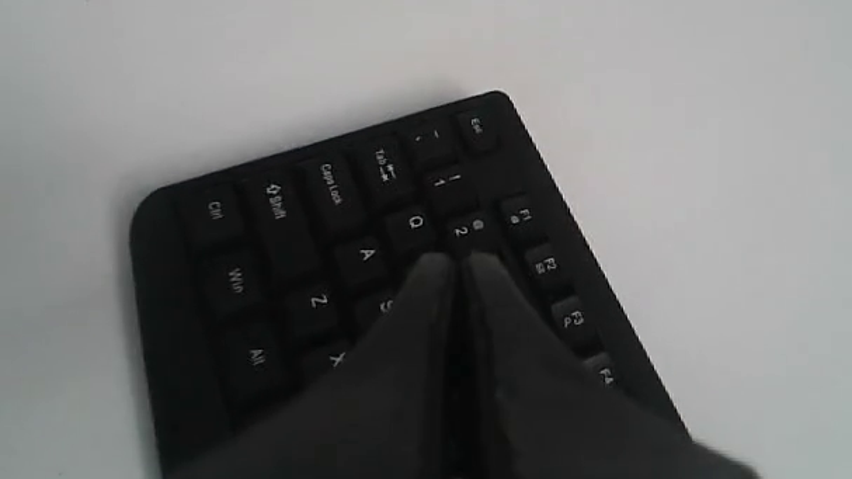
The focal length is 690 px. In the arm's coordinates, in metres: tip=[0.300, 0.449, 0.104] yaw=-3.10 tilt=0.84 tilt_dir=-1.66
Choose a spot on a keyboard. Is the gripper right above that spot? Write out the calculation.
Keyboard: at (280, 245)
Where the gripper would land: (391, 413)
Offset right in the image ≈ -0.039 m
Offset up in the image ≈ 0.047 m
Image right, in the arm's axes = (cos(yaw), sin(yaw)) = (cos(-3.10), sin(-3.10)) = (-0.999, -0.042)
Image up, in the arm's axes = (-sin(yaw), cos(yaw)) = (0.042, -0.999)
Move = offset right × image right + offset up × image up = -0.039 × (-0.999, -0.042) + 0.047 × (0.042, -0.999) = (0.041, -0.045) m
Goal = tip + move = (0.300, 0.449) + (0.041, -0.045) = (0.341, 0.404) m
Length of the move = √(0.041² + (-0.045)²) = 0.061 m
Lined up (within 0.02 m)? 0.061 ≥ 0.02, so no
